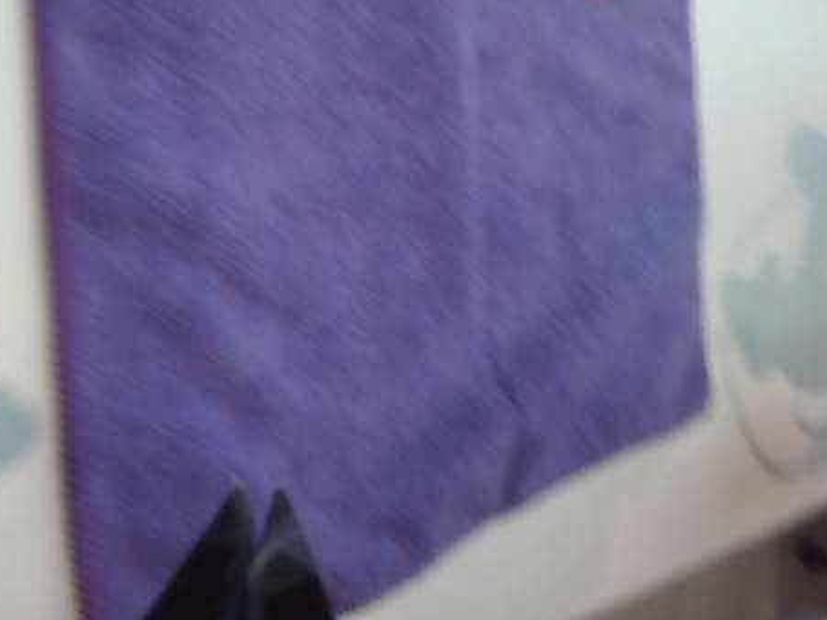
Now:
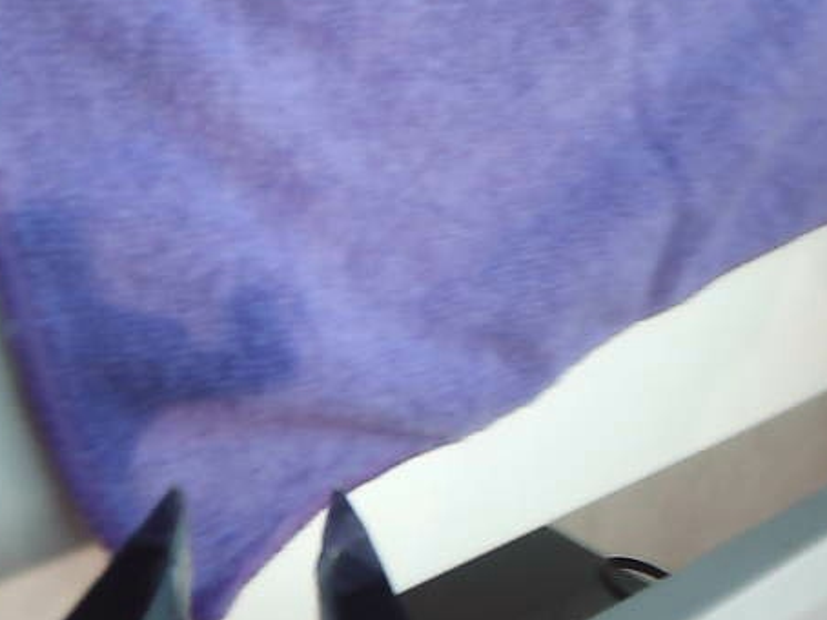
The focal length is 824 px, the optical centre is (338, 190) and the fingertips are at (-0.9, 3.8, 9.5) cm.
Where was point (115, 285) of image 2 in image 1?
[143, 476]
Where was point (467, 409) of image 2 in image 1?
[371, 581]
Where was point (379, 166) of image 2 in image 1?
[317, 398]
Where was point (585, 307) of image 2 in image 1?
[454, 503]
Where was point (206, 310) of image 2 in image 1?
[199, 498]
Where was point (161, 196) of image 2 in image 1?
[180, 417]
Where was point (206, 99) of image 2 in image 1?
[217, 354]
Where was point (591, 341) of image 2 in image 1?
[459, 530]
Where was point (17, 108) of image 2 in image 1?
[103, 359]
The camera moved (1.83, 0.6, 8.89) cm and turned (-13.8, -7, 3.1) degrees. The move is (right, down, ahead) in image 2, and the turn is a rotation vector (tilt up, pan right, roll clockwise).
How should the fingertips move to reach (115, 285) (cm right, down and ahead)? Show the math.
In image 1: (143, 476)
Lens distortion: small
With the camera's turn undone = (143, 476) rotated by (13.8, 7, -3.1) degrees = (264, 270)
Shift in x = 264 - 115 = 149 px
Pixels from centre = 264 - 338 = -74 px
Depth = (focal length * move right - pixels from centre * move ahead) / shift = (824 * 1.83 - (-74) * 8.89) / 149 = (1507.92 - (-657.86)) / 149 = 2165.78 / 149 = 14.5 cm
Right of the camera = (x - centre x) * depth / focal length = (115 - 338) * 14.5 / 824 = -3.9 cm
Down from the camera = (y - centre y) * depth / focal length = (285 - 190) * 14.5 / 824 = 1.7 cm
Offset = (right, down, depth) - fingertips = (-3.9, 1.7, 14.5) - (-0.9, 3.8, 9.5) = (-3.0, -2.1, 5.0) cm
Between the fingers? no
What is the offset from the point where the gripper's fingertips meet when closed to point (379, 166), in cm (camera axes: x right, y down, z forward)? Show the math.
In image 1: (317, 398)
Lens distortion: small
With the camera's turn undone = (317, 398) rotated by (13.8, 7, -3.1) degrees = (423, 194)
Shift in x = 423 - 379 = 44 px
Pixels from centre = 423 - 338 = 85 px
Depth = (focal length * move right - pixels from centre * move ahead) / shift = (824 * 1.83 - 85 * 8.89) / 44 = (1507.92 - 755.65) / 44 = 752.27 / 44 = 17.1 cm
Right of the camera = (x - centre x) * depth / focal length = (379 - 338) * 17.1 / 824 = 0.9 cm
Down from the camera = (y - centre y) * depth / focal length = (166 - 190) * 17.1 / 824 = -0.5 cm
Offset = (right, down, depth) - fingertips = (0.9, -0.5, 17.1) - (-0.9, 3.8, 9.5) = (1.8, -4.3, 7.6) cm
Between the fingers? no
